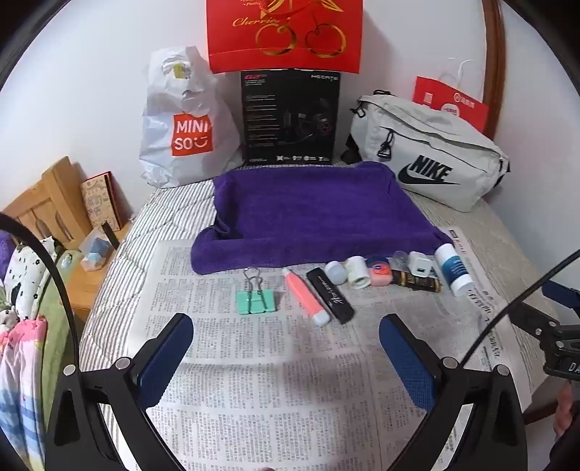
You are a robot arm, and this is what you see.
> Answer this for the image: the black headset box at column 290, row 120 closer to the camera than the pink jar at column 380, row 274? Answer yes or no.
No
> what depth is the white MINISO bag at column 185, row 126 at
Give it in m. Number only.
0.347
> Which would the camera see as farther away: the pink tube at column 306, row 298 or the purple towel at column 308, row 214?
purple towel
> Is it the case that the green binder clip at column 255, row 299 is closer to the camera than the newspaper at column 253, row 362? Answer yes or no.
No
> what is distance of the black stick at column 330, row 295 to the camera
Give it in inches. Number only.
9.9
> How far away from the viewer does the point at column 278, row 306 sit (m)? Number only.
0.254
